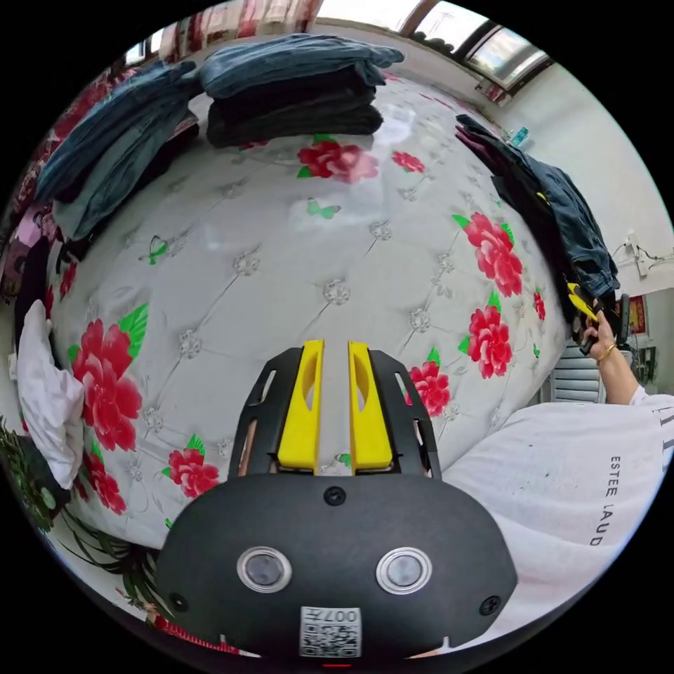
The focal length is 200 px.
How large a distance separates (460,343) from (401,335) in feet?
0.414

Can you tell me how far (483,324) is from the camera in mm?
337

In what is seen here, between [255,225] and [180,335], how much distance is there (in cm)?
20.3

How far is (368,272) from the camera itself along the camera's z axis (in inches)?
11.65

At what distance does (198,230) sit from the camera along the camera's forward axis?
244 mm

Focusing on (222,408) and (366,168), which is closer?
(222,408)

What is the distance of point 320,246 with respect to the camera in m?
0.284

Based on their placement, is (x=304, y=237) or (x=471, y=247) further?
(x=471, y=247)

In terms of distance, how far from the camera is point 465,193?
0.379m

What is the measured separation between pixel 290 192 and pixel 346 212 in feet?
0.353

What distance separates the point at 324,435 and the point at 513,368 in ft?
1.437

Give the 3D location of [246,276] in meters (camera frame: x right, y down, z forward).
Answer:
(-0.134, -0.096, 0.258)

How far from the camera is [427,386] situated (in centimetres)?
30.1

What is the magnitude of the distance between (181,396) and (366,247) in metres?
0.365

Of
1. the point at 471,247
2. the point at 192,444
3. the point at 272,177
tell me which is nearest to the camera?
the point at 192,444

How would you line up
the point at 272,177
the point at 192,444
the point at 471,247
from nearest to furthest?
the point at 192,444 → the point at 272,177 → the point at 471,247

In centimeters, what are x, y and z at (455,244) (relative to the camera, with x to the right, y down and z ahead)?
(24.2, -20.7, 34.3)

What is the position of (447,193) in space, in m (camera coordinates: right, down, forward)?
(0.268, -0.372, 0.362)

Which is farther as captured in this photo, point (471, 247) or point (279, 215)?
point (471, 247)

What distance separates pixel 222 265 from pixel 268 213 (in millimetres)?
116

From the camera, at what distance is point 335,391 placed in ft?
0.888

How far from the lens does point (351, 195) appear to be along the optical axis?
1.001 feet

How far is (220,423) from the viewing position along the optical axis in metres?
0.235
